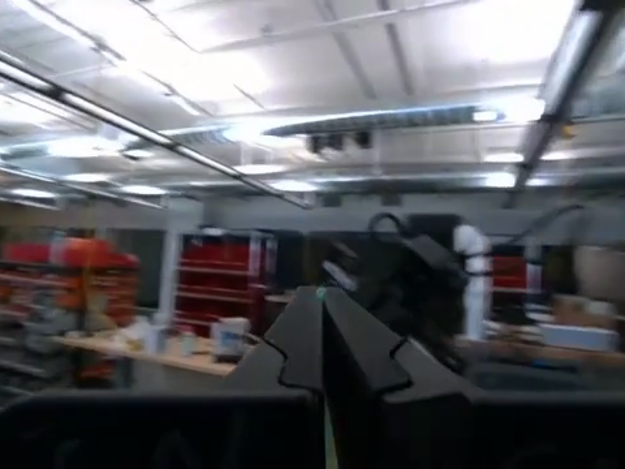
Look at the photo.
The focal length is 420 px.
**Check: point (539, 100) nearer than 100 cm to camera?**
No.

**For this image, is the camera closer to point (472, 196) or not, when compared with point (50, 356)?**
No.

**From this vantage point, how far off is point (57, 203)?**
438 cm.

**Is point (362, 364) nearer to the camera than point (145, 164), or the other way round?**
Point (362, 364).

**please estimate depth for point (8, 194)**
431 cm.

**What's the distance between point (50, 356) and point (472, 196)?**
383 cm.

**Work out how far point (539, 100) is from point (57, 203).**
461 cm.

